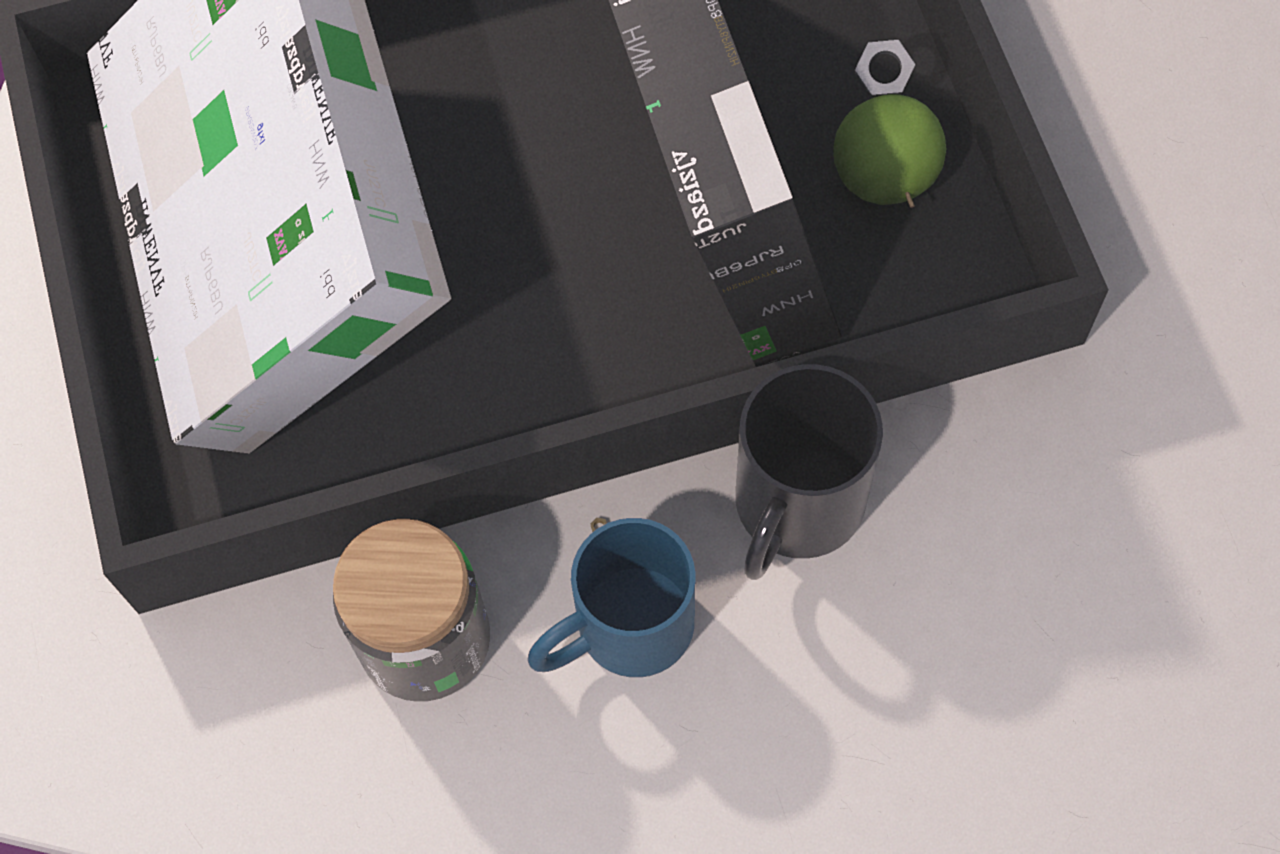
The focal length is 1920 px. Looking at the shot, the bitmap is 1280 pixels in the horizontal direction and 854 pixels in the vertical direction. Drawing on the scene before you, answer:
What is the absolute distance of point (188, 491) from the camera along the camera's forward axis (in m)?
1.17

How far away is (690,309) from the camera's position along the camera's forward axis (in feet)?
3.97

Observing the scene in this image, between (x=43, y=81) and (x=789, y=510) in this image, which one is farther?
(x=43, y=81)

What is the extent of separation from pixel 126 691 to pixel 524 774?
0.786ft

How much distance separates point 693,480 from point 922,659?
17.4cm

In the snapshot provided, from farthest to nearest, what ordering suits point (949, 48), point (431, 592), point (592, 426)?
point (949, 48), point (592, 426), point (431, 592)

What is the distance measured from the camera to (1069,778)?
1093mm

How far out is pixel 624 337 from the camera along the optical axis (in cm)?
120.3

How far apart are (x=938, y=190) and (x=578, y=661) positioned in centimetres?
38.6

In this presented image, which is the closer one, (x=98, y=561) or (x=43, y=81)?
(x=98, y=561)

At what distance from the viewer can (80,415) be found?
111.2cm

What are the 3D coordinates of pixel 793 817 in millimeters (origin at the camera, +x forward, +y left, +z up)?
(1088, -87, -221)

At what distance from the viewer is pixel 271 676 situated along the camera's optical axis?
3.695ft

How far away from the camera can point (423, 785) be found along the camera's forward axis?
3.607ft

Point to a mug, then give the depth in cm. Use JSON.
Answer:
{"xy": [626, 596], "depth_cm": 113.6}

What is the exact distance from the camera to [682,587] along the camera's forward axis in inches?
44.29

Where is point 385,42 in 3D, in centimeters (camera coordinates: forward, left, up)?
(129.2, 17.1, 25.8)

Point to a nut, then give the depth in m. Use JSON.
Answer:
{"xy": [890, 49], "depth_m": 1.192}

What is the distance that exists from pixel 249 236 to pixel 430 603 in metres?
0.25
